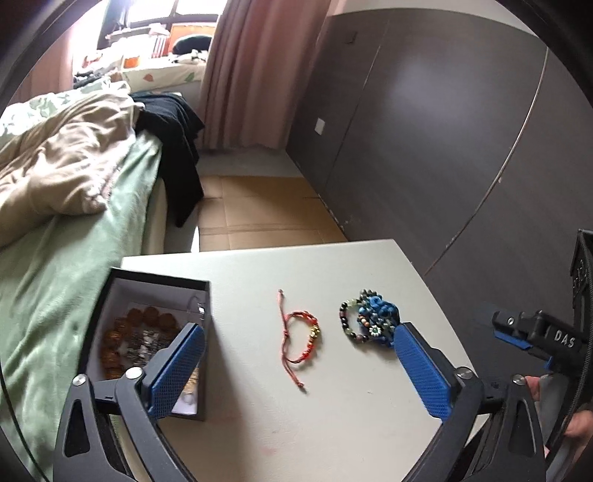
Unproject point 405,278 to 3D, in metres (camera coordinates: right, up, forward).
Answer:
(0.171, -0.033, 0.335)

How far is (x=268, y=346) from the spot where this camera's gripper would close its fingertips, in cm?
10.6

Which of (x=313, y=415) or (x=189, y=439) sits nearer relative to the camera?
(x=189, y=439)

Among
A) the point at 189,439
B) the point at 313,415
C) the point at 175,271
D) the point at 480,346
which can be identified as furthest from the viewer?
the point at 480,346

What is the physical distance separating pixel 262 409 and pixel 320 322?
4.60 inches

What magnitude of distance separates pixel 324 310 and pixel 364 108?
0.98 meters

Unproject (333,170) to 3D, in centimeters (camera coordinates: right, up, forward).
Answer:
(18.6, 45.8, 113.2)

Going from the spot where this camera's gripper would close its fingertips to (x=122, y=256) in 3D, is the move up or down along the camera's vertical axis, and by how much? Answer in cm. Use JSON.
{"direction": "up", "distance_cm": 3.7}

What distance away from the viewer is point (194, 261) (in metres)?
0.26

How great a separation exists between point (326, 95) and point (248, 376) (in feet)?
4.57

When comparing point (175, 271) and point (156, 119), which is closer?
point (175, 271)

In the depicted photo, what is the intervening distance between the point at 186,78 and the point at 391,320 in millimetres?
1651

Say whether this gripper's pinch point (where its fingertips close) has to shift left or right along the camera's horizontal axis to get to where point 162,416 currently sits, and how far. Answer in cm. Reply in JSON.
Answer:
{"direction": "left", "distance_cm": 4.8}

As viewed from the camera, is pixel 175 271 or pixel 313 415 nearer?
pixel 313 415

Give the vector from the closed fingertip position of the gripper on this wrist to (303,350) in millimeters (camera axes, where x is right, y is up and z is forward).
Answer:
(6, -62, 93)

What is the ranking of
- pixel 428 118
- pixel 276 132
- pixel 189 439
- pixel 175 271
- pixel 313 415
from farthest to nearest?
pixel 276 132 → pixel 428 118 → pixel 175 271 → pixel 313 415 → pixel 189 439

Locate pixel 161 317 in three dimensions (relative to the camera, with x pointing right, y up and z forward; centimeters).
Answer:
(-13.0, -5.7, 18.4)

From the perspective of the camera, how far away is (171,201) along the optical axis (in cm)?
80.1

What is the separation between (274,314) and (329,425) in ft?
0.43

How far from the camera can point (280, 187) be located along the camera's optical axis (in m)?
1.28

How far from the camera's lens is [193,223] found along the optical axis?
3.003ft

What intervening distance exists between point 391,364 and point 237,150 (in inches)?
64.28

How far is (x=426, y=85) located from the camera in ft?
1.74

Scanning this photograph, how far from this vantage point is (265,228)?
1.00 meters

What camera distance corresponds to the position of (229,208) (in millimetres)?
1036

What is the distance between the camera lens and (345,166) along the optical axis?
103.5 centimetres

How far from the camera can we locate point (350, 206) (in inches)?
41.04
